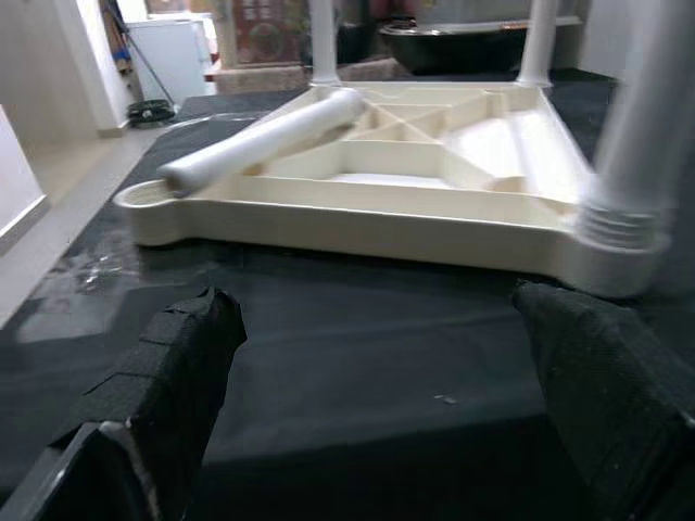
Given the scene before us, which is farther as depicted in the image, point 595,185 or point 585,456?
point 595,185

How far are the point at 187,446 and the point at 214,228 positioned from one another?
25.6 centimetres

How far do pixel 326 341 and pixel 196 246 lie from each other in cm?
14.6

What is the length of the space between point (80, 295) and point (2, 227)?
1.75 meters

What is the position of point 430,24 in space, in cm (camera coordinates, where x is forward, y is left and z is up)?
(95.5, -16.6, 51.3)

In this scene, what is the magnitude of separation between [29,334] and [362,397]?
19.8 cm

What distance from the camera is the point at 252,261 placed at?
30.4 cm

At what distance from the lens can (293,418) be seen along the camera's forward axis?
19.5cm

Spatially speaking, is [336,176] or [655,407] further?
[336,176]

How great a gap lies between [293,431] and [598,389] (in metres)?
0.15

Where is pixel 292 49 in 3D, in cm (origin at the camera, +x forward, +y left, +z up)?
(116.1, 16.0, 55.7)

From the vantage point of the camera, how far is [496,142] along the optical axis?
17.82 inches

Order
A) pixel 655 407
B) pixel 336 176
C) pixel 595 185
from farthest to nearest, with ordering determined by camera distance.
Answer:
pixel 336 176, pixel 595 185, pixel 655 407

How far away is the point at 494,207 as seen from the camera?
0.971 ft

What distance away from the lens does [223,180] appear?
0.34 meters

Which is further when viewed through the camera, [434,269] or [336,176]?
[336,176]

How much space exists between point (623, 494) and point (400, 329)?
0.567 feet

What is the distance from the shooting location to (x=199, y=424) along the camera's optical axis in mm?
79

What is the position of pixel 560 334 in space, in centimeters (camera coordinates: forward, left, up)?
(8.6, -4.0, -1.4)

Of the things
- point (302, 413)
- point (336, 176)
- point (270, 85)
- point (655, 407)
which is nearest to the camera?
point (655, 407)

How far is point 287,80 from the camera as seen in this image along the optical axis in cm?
115.4

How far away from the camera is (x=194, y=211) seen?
31.3 cm

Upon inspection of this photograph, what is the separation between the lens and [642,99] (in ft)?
0.67
